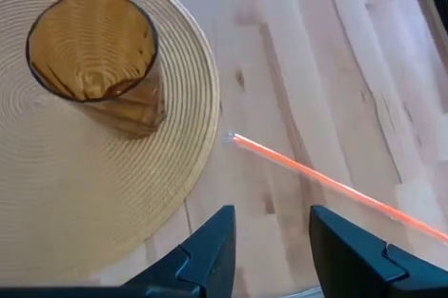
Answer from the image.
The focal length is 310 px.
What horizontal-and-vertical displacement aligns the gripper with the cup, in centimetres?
Left 15.1cm, up 4.9cm.
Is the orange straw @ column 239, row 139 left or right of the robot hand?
Left.
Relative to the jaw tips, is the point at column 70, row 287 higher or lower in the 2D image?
Lower.
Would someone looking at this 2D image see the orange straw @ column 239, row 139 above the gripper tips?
Yes.
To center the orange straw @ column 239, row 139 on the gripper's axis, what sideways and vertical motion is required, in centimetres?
Left 2.2cm, down 3.0cm.
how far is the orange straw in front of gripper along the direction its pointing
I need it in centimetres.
22.2cm.
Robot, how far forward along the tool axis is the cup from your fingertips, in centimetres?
19.7cm.
